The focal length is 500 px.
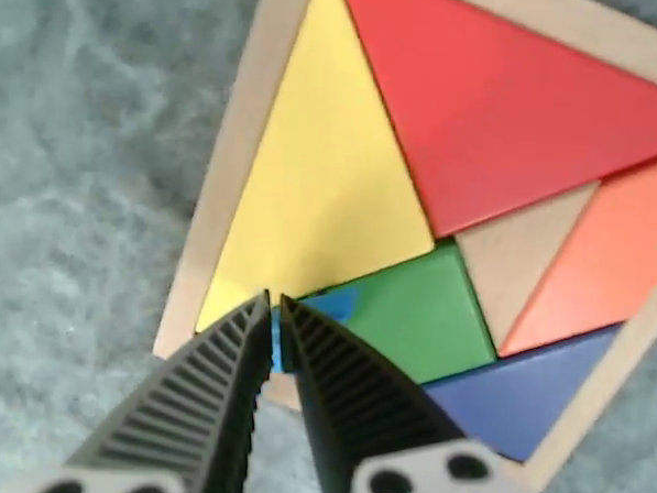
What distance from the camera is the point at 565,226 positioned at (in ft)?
0.39

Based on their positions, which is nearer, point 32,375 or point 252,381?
point 252,381

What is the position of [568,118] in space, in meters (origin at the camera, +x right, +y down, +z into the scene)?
(0.052, -0.028, 0.110)

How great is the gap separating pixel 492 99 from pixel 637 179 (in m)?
0.04

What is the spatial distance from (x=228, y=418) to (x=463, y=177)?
0.07 meters

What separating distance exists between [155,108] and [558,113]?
91 mm

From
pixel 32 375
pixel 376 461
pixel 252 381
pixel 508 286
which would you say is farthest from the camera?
pixel 32 375

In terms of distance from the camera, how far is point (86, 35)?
0.371 feet

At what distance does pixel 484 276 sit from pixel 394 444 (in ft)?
0.18

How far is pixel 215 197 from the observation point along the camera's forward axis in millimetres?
120

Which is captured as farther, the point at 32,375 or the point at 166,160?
the point at 32,375

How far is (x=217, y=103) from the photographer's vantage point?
118 millimetres

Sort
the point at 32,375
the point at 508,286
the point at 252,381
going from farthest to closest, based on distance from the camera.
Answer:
1. the point at 32,375
2. the point at 508,286
3. the point at 252,381

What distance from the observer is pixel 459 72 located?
0.351ft

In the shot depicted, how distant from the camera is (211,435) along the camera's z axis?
82 millimetres

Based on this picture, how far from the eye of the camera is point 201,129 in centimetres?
12.0

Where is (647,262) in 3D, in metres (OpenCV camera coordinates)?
(0.075, 0.004, 0.121)

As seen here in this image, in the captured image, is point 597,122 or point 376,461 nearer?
point 376,461

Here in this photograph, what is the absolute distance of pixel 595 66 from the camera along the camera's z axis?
4.18 inches

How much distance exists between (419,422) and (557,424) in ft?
0.24

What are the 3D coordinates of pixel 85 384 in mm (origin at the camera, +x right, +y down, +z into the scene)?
(-73, 42, 149)

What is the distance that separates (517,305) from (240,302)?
0.232ft

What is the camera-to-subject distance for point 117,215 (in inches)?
5.05
